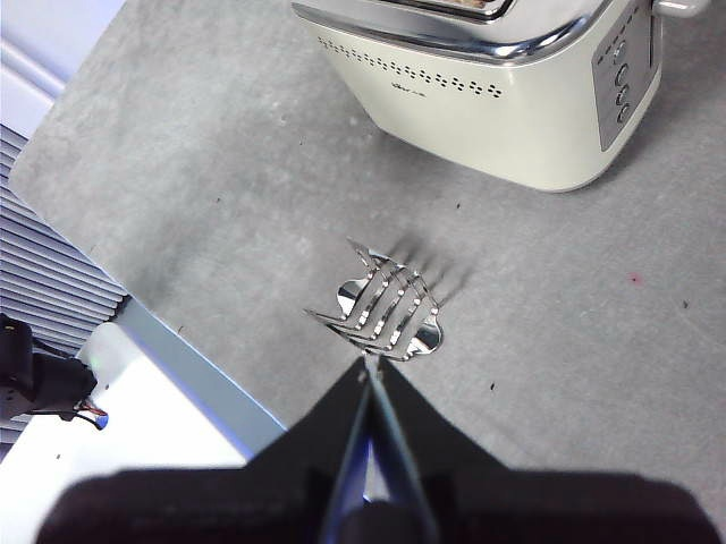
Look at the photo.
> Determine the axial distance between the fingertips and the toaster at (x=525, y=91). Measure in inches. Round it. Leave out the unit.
9
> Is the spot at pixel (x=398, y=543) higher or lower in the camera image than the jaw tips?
lower
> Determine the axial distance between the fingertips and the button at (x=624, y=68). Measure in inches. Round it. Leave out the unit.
10
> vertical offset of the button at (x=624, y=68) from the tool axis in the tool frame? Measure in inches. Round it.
3 up
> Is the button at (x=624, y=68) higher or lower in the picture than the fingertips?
higher
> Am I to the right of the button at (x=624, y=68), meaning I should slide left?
nope
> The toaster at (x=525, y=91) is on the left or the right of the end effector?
right
